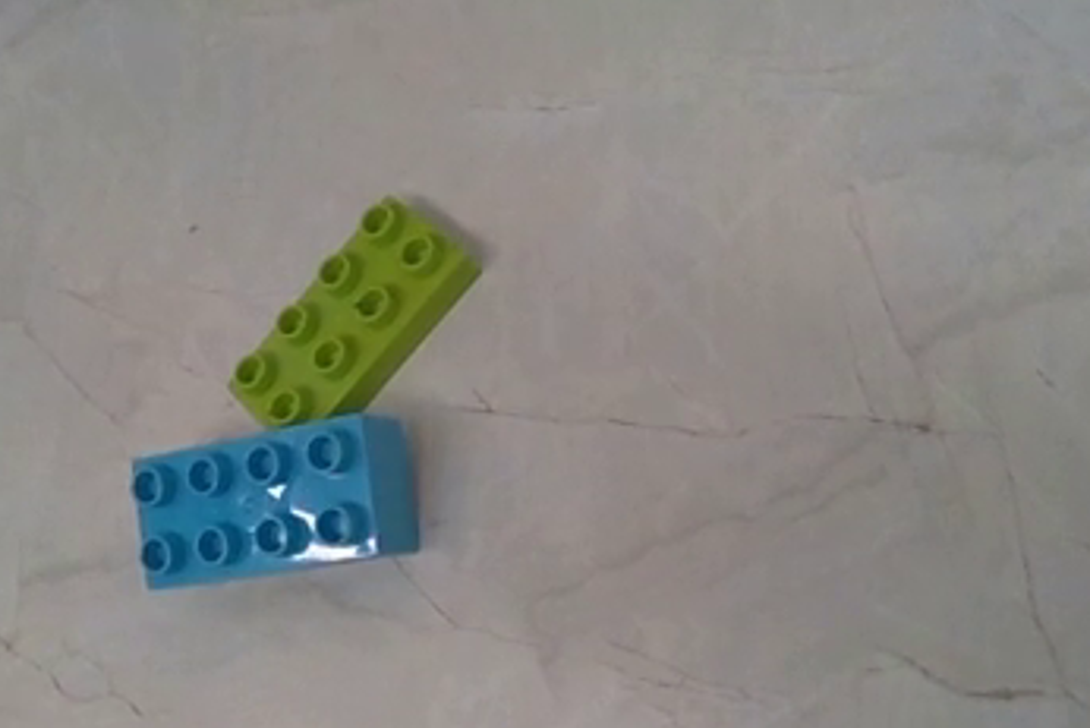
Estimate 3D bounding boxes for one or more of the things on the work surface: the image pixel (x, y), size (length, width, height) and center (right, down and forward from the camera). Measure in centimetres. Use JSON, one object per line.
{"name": "blue toy brick", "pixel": [319, 493], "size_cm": [6.7, 3.0, 2.8], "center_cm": [-6.1, 3.5, 28.1]}

